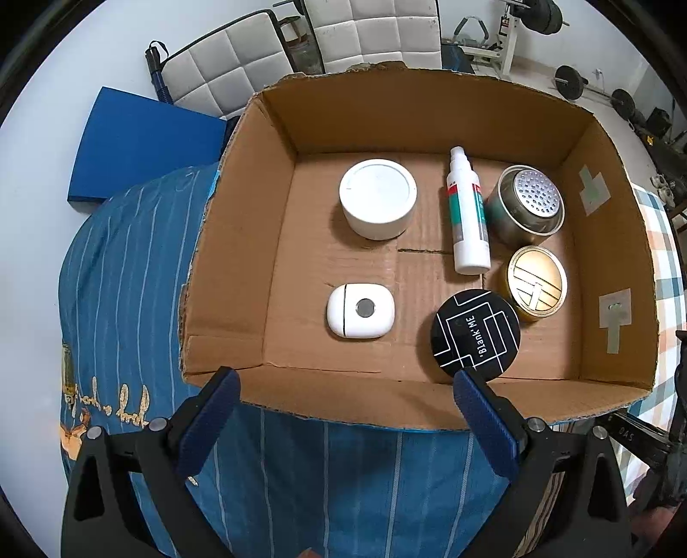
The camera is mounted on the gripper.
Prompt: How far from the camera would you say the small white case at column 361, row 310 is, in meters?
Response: Approximately 0.205 m

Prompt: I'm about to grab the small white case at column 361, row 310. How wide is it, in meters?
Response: Approximately 0.054 m

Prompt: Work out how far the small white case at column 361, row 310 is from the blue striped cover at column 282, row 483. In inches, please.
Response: Approximately 7.5 in

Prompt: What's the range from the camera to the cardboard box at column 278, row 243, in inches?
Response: Approximately 9.9 in

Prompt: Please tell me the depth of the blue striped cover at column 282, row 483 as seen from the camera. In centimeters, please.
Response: Approximately 20.5 cm

